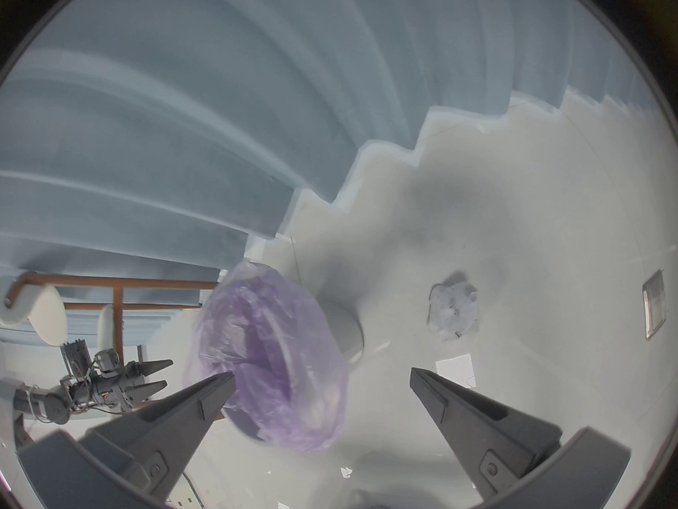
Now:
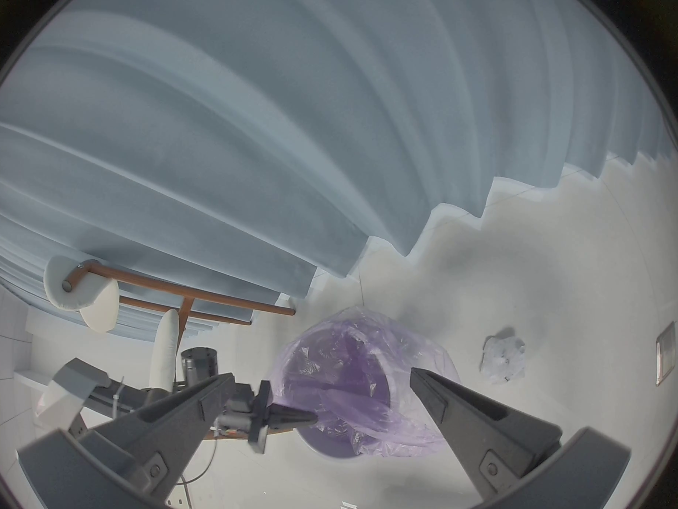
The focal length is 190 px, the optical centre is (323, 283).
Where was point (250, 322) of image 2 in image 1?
[199, 304]
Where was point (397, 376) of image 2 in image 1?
[292, 342]
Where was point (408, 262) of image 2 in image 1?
[340, 211]
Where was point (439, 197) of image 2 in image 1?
[364, 133]
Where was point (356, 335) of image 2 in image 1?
[247, 296]
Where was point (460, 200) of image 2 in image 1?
[389, 133]
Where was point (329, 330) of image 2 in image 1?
[227, 295]
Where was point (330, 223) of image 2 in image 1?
[240, 179]
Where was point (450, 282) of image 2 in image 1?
[385, 228]
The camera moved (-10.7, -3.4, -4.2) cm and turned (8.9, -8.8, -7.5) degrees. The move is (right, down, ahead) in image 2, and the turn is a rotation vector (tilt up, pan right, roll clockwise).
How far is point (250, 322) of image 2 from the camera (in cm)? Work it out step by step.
Match in image 1: (199, 304)
Lens distortion: too large to triangulate
Estimated depth ≈ 92.8 cm
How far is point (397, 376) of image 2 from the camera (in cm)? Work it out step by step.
Match in image 1: (292, 342)
Lens distortion: too large to triangulate
Estimated depth ≈ 21.8 cm
